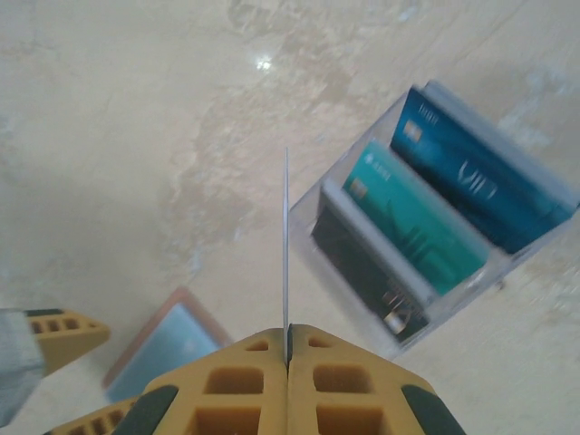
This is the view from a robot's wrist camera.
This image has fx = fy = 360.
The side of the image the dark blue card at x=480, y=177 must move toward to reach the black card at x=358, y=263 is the left.
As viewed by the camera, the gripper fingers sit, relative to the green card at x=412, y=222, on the left.
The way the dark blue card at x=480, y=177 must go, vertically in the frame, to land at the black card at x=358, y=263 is down.
